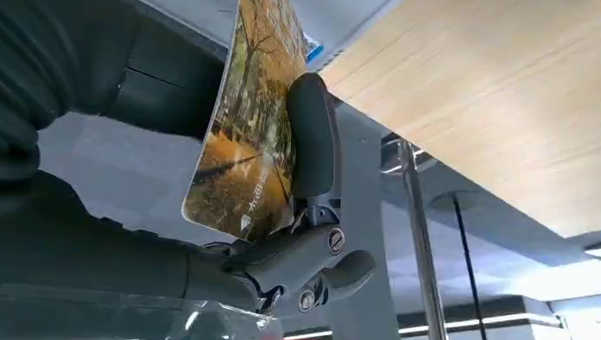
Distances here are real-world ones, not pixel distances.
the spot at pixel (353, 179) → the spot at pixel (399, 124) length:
1097 millimeters
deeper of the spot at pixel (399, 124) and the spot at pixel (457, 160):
the spot at pixel (457, 160)
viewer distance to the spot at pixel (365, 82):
231 millimeters
